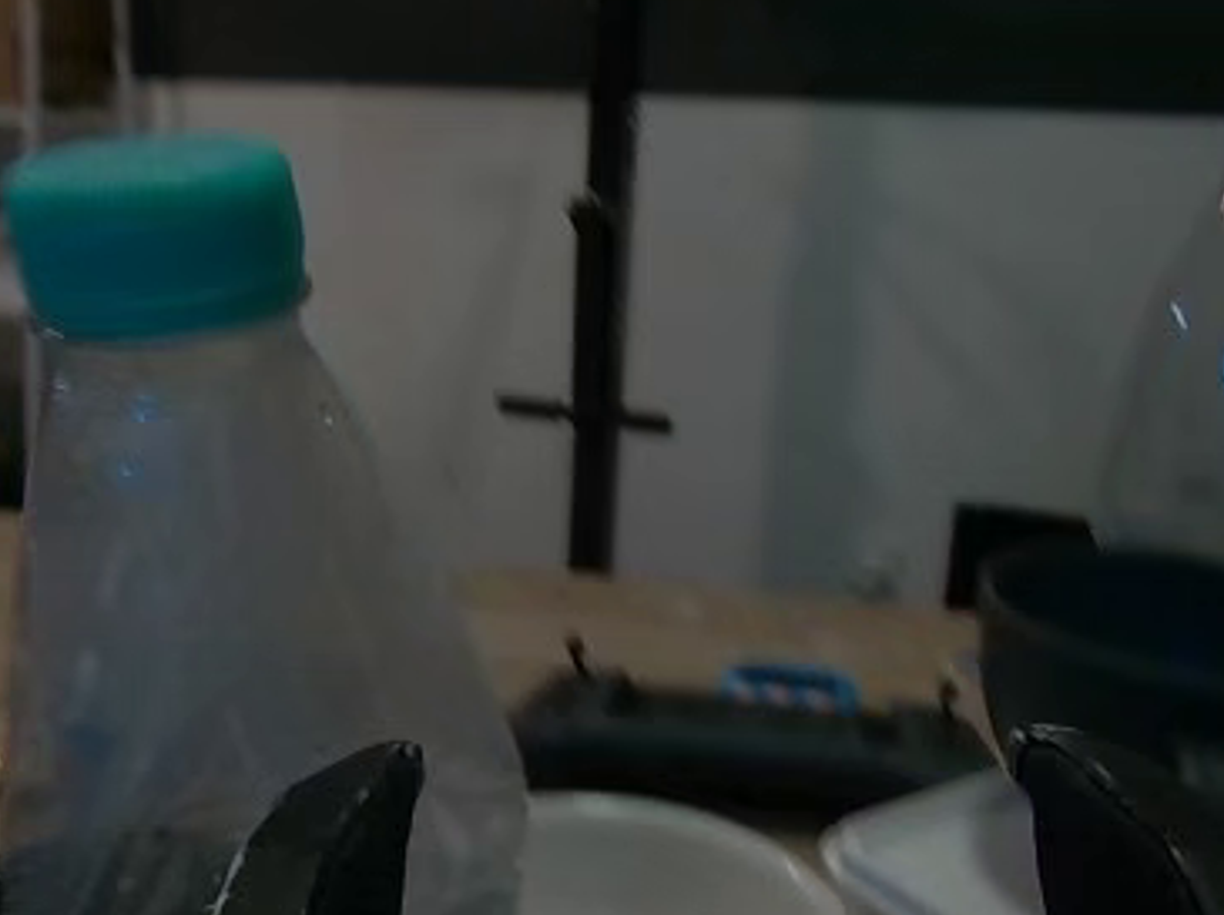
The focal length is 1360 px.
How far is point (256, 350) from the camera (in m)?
0.154
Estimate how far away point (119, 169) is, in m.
0.149
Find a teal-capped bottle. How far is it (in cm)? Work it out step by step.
Pixel: (246, 755)
Opposite edges: (13, 682), (489, 684)
Size in pixels = sqrt((489 - 13)^2 + (684 - 682)^2) = 476 px
Physical size: about 6.0 cm
Depth = focal length * physical size / size in pixels = 1360 * 6.0 / 476 = 17.1 cm
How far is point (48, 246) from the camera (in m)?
0.144
